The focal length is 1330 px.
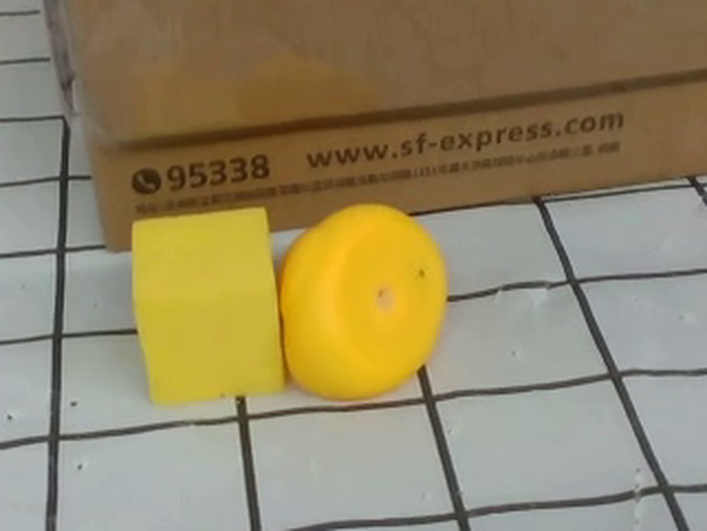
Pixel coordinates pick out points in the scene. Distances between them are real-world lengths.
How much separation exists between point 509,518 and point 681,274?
0.107 meters

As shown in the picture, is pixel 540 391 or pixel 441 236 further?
pixel 441 236

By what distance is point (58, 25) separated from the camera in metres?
0.349

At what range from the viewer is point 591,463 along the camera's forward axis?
325 millimetres

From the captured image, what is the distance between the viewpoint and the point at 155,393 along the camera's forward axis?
340 millimetres

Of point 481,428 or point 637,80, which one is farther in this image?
point 637,80

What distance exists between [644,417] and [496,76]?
0.344 ft

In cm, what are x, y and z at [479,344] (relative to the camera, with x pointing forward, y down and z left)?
(36.0, 2.1, -3.4)

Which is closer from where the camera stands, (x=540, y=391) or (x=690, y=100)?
(x=540, y=391)

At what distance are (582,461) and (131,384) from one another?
0.389 feet

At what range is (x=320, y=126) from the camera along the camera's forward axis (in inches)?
14.81

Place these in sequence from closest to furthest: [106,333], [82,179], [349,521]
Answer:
[349,521], [106,333], [82,179]

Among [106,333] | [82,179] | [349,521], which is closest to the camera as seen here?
[349,521]

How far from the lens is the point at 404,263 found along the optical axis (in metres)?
0.338

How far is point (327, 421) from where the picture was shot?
1.107ft

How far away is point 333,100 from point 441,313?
2.75 inches

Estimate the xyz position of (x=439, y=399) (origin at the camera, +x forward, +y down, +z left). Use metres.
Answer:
(0.343, 0.035, -0.022)

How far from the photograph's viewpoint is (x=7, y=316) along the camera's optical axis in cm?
37.4

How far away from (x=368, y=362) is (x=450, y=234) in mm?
79

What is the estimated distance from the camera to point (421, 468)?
1.064ft

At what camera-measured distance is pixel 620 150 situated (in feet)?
1.329

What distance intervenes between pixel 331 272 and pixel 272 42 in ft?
0.225

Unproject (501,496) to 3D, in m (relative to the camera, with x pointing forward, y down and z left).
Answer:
(0.316, 0.055, -0.035)
